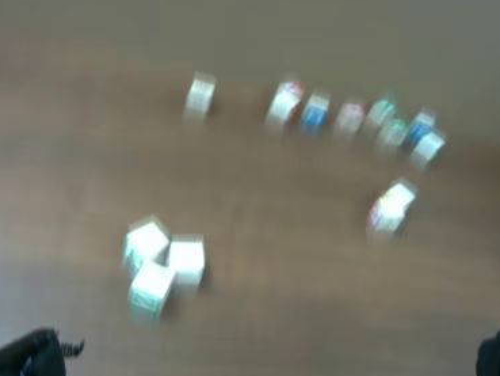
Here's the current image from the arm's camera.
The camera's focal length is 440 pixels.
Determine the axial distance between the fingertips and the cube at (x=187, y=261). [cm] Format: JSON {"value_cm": 27}
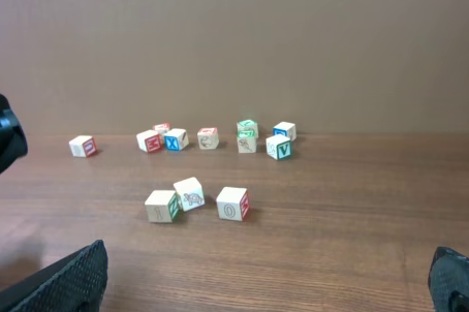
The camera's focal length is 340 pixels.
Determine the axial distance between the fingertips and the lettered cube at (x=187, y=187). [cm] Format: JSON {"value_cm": 30}
